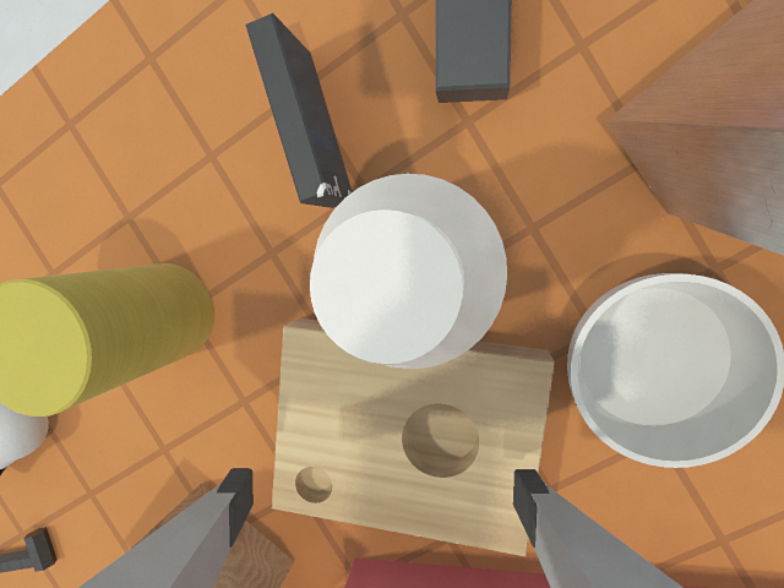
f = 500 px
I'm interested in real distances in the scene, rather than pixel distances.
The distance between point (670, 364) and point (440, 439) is 4 inches.
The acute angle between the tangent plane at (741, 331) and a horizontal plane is 71°.
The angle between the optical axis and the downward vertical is 12°.
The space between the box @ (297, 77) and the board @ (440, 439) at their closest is 2 inches.
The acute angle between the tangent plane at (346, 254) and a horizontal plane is 0°.
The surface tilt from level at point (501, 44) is 2°.
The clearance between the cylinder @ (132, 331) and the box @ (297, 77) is 3 inches.
